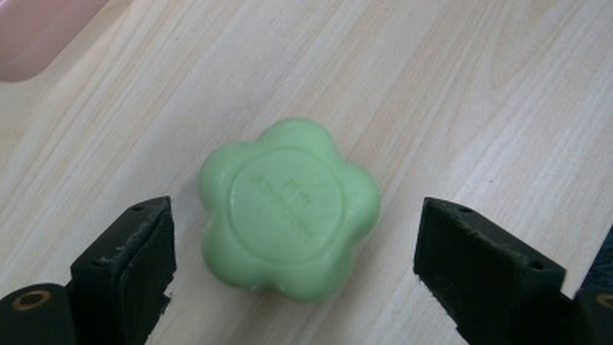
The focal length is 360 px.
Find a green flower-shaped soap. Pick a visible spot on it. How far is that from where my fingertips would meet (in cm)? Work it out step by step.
Where the fingertips would meet: at (295, 221), depth ≈ 11.4 cm
Green flower-shaped soap: at (290, 207), depth ≈ 11.6 cm
Forward = object depth − fingertip depth = 11.6 − 11.4 = 0.2 cm
Right of the fingertips ≈ -0.1 cm
Down from the fingertips ≈ -0.4 cm
Distance = √(forward² + right² + down²) = √(0.2² + (-0.1)² + (-0.4)²) = 0.5 cm
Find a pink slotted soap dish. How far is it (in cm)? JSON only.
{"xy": [7, 32], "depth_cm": 14.5}
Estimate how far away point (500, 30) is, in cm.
16.4
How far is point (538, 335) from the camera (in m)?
0.067
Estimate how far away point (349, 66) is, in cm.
16.3
